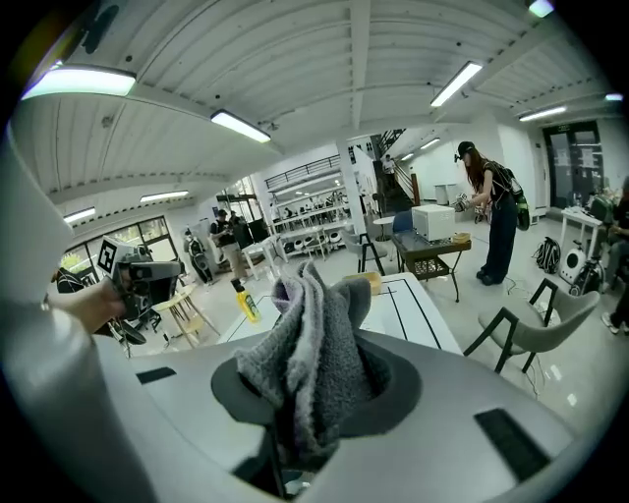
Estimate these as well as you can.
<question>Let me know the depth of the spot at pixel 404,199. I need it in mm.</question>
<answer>2942 millimeters</answer>
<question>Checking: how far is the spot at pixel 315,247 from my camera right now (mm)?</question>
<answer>3588 millimeters</answer>
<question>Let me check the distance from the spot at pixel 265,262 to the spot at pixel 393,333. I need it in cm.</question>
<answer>428.7 centimeters</answer>
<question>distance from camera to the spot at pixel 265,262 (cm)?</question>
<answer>429.1 centimeters</answer>
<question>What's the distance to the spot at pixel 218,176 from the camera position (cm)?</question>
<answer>367.7 centimeters</answer>
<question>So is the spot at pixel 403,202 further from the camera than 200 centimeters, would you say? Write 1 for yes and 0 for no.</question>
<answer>1</answer>
